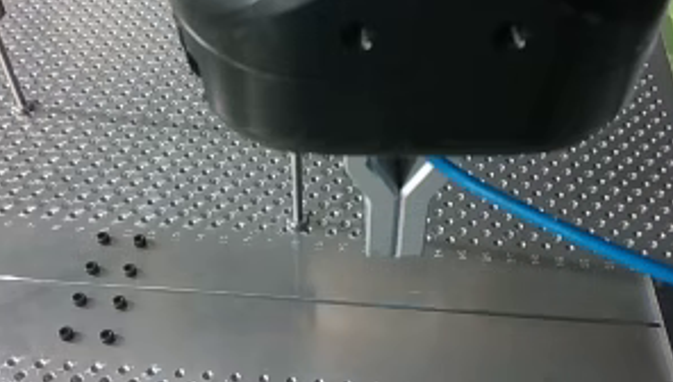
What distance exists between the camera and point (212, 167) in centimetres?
63.4

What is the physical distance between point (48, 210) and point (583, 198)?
467mm

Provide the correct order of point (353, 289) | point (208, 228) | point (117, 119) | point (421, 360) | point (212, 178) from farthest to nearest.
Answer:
point (117, 119)
point (212, 178)
point (208, 228)
point (353, 289)
point (421, 360)

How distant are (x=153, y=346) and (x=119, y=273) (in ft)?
0.25

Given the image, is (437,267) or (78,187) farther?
(78,187)

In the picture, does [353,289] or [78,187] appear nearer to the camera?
[353,289]

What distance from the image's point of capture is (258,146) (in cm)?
65.5

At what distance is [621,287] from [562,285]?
0.153ft

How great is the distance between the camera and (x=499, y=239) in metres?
0.59

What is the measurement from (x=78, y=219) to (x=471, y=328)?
338 mm

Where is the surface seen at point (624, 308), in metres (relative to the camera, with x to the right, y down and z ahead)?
(0.226, 0.092, 0.543)

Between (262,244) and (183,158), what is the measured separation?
5.03 inches

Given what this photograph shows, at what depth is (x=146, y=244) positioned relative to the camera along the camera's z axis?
1.877 feet

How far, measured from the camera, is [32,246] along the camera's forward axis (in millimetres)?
569

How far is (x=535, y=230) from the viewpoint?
59.5 centimetres

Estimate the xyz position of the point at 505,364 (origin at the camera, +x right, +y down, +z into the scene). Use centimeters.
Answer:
(12.5, 12.8, 50.9)

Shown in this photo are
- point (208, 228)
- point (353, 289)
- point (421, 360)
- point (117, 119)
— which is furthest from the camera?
point (117, 119)

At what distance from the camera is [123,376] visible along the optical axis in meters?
0.49

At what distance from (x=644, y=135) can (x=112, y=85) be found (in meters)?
0.53

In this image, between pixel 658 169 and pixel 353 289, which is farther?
pixel 658 169

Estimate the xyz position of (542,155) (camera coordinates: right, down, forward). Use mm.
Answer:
(195, -33, 654)

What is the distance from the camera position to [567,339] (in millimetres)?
523

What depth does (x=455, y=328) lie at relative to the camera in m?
0.53
